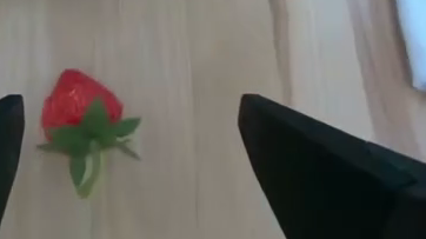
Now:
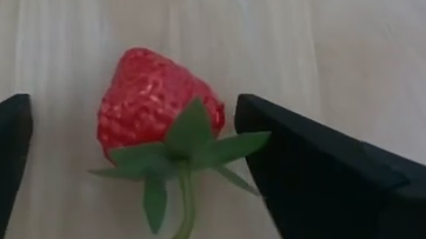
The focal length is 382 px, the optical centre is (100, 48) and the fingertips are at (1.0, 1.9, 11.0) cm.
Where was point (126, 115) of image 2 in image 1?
[58, 108]
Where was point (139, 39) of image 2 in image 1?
[74, 63]
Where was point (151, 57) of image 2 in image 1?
[78, 74]
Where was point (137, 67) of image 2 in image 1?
[68, 80]
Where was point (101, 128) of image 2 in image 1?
[43, 117]
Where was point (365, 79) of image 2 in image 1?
[222, 92]
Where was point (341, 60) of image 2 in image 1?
[208, 80]
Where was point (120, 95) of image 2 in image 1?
[56, 96]
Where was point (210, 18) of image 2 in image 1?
[122, 51]
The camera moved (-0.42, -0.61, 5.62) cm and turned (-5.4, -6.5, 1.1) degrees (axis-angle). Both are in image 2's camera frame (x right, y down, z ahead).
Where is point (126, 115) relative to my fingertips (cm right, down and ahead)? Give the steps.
Match in image 1: (58, 108)
Lens distortion: small
With the camera's turn undone = (58, 108) rotated by (5.4, 6.5, -1.1) degrees = (103, 72)
Disparity in y = 72 − 115 = -43 px
Pixels from centre = 72 − 48 = 24 px
Depth = (focal length × move down − pixels from centre × move ahead) ÷ disparity = (382 × (-0.61) − 24 × 5.62) ÷ (-43) = (-233.02 − 134.88) ÷ (-43) = -367.9 ÷ (-43) = 8.6 cm
Right of the camera = (x − centre x) × depth ÷ focal length = (126 − 100) × 8.6 ÷ 382 = 0.6 cm
Down from the camera = (y − centre y) × depth ÷ focal length = (115 − 48) × 8.6 ÷ 382 = 1.5 cm
Offset = (right, down, depth) − fingertips = (0.6, 1.5, 8.6) − (1.0, 1.9, 11.0) = (-0.4, -0.4, -2.4) cm
Is that point where the fingertips would close? maybe
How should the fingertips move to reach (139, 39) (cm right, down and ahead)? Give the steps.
Match in image 1: (74, 63)
Lens distortion: small
With the camera's turn undone = (74, 63) rotated by (5.4, 6.5, -1.1) degrees = (117, 27)
Disparity in x = 117 − 139 = -22 px
Pixels from centre = 117 − 100 = 17 px
Depth = (focal length × move right − pixels from centre × move ahead) ÷ disparity = (382 × (-0.42) − 17 × 5.62) ÷ (-22) = (-160.44 − 95.54) ÷ (-22) = -255.98 ÷ (-22) = 11.6 cm
Right of the camera = (x − centre x) × depth ÷ focal length = (139 − 100) × 11.6 ÷ 382 = 1.2 cm
Down from the camera = (y − centre y) × depth ÷ focal length = (39 − 48) × 11.6 ÷ 382 = -0.3 cm
Offset = (right, down, depth) − fingertips = (1.2, -0.3, 11.6) − (1.0, 1.9, 11.0) = (0.2, -2.2, 0.6) cm
Is that point where the fingertips would close? no
